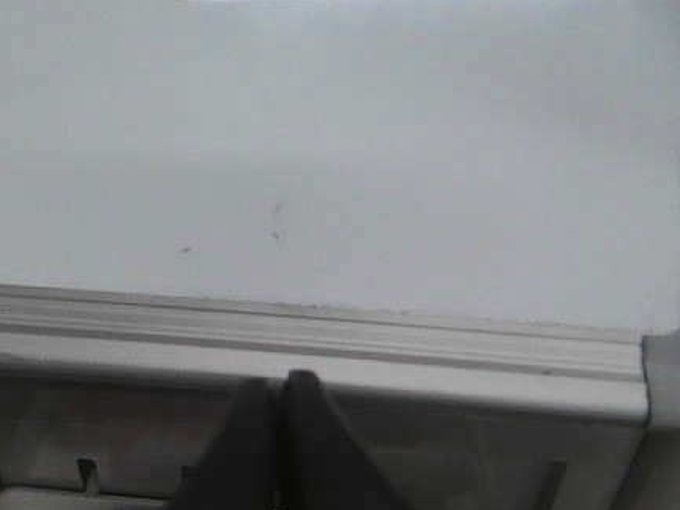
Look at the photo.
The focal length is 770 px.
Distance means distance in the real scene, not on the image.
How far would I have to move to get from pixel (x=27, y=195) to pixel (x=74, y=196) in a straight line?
About 1.3 centimetres.
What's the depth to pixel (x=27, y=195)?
About 20.0 centimetres.
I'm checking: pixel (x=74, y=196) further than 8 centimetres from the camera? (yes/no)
Yes.
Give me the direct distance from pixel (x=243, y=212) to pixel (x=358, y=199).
About 3.1 centimetres.
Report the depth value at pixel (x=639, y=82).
About 20.9 centimetres.
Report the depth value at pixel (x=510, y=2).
About 20.8 centimetres.
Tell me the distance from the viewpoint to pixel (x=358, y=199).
About 20.4 centimetres.
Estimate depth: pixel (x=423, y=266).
About 20.2 centimetres.
